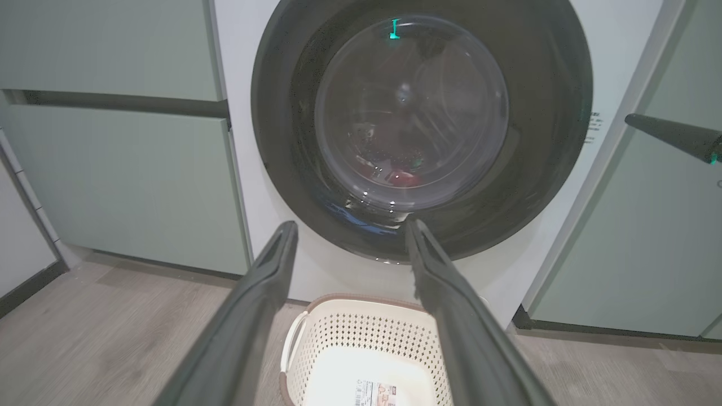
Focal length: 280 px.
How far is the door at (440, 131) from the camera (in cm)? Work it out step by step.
True size ≈ 47.2 cm
Edge pixels: (254, 131), (586, 131)
Apparent size = 586 − 254 = 332 px
Distance from the camera = focal length × true size ÷ apparent size = 280 × 47.2 ÷ 332 = 39.8 cm
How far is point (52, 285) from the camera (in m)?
0.731
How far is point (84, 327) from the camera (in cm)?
62.9
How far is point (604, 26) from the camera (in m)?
0.335
